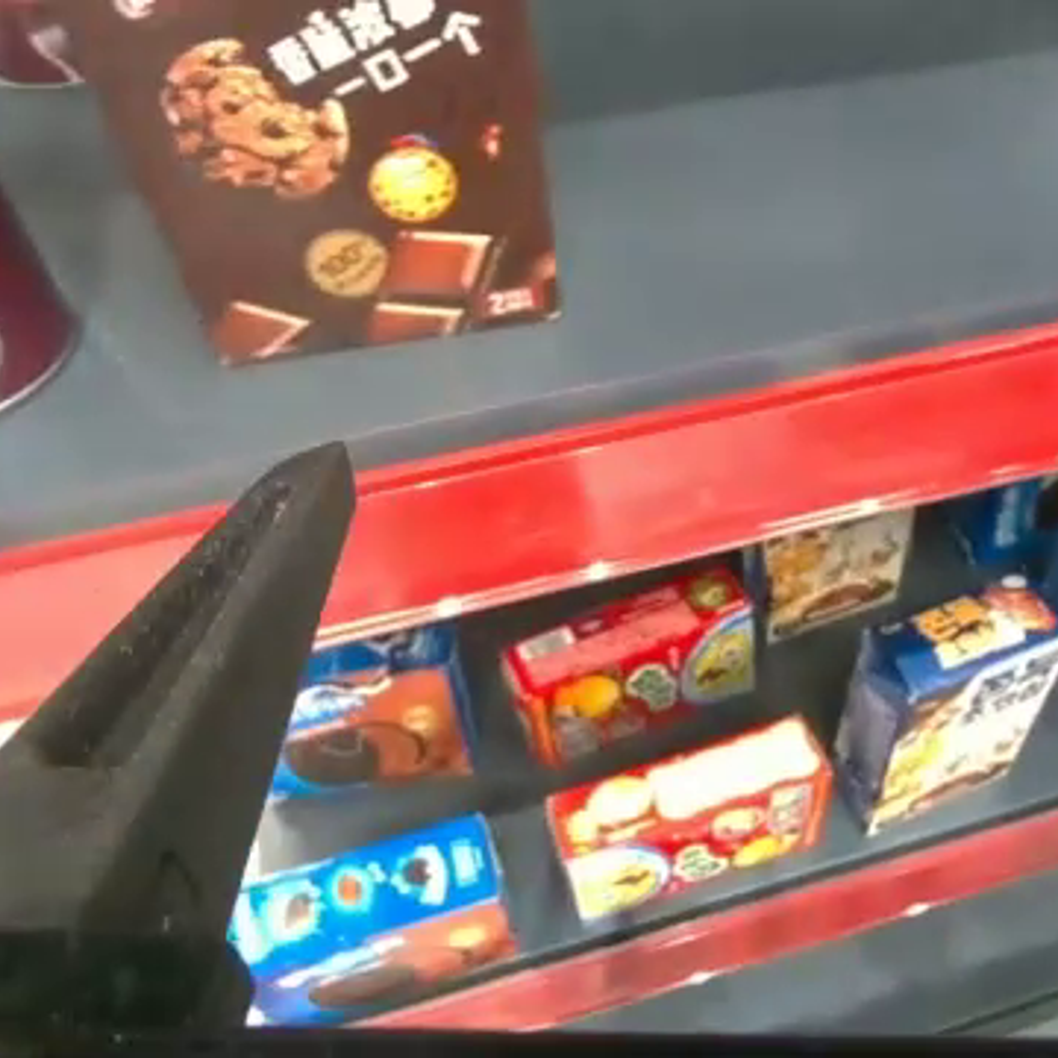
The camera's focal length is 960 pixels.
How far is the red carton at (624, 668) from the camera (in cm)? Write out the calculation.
True size ~ 15.7 cm
Edge pixels: (520, 708), (751, 620)
Apparent size = sqrt((751 - 520)**2 + (708 - 620)**2) = 247 px
Distance = focal length * true size / apparent size = 960 * 15.7 / 247 = 61.0 cm
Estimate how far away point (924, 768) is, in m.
0.564
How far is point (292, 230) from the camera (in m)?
0.244
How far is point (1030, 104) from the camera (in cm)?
35.0
